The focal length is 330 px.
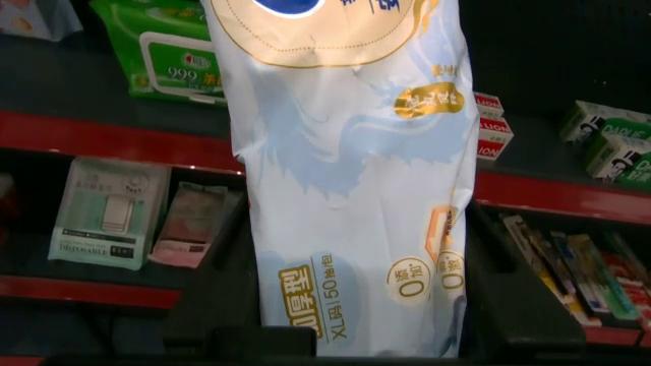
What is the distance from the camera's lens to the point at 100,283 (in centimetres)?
66.3

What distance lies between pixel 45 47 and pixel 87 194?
0.319 m

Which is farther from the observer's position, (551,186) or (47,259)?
(47,259)

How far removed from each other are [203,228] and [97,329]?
504 millimetres

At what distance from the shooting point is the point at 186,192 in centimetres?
78.9

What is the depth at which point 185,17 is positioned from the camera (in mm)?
346

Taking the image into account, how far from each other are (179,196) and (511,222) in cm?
82.6

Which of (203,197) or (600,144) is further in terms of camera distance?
(203,197)

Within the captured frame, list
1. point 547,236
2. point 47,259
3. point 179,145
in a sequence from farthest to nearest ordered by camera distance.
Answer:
1. point 547,236
2. point 47,259
3. point 179,145

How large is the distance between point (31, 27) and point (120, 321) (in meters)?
0.801

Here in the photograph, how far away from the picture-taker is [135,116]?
37.9 centimetres

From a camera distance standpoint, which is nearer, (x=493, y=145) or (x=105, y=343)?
(x=493, y=145)

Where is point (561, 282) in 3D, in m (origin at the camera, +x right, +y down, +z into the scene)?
(0.571, 0.236, 0.776)

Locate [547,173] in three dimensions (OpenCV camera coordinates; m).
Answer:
(0.285, -0.011, 0.413)

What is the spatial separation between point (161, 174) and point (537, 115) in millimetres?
707

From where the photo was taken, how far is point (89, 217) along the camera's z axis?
67.2 cm

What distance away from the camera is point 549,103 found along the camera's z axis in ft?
1.672

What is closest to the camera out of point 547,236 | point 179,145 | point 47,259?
point 179,145

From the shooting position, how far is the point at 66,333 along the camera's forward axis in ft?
2.987

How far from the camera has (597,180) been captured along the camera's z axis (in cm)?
42.0

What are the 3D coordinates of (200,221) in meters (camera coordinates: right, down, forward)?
(-0.263, 0.087, 0.745)

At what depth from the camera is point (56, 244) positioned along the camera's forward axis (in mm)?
661

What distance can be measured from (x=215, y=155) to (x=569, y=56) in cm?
52.6
